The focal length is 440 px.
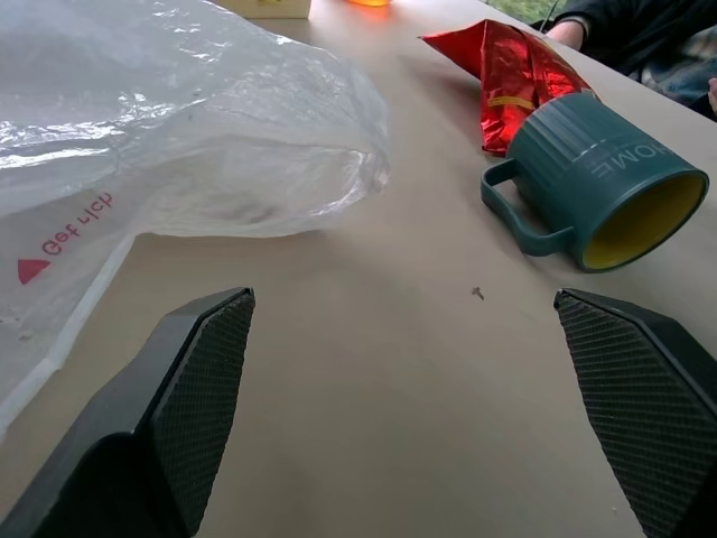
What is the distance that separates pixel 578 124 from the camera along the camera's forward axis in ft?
0.77

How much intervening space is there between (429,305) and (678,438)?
122mm

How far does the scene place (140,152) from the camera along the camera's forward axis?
139 millimetres

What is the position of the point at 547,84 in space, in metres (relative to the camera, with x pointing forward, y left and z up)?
(0.322, -0.141, 0.139)

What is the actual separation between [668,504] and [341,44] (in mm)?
398

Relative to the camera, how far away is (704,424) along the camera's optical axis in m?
0.06

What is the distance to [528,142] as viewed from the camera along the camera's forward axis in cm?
24.9

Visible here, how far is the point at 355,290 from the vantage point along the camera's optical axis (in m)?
0.18

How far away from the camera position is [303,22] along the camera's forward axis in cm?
40.3

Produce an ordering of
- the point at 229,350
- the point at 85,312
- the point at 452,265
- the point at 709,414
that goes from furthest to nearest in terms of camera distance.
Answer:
1. the point at 452,265
2. the point at 85,312
3. the point at 229,350
4. the point at 709,414

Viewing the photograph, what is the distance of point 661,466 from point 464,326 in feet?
0.37

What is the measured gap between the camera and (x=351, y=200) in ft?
0.66

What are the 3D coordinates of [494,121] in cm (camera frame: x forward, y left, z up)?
(30.6, -9.6, 10.6)

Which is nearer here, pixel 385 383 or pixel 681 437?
pixel 681 437

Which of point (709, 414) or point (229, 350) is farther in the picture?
point (229, 350)

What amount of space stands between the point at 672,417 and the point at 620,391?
0.043 feet

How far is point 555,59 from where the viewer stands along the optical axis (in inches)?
13.11
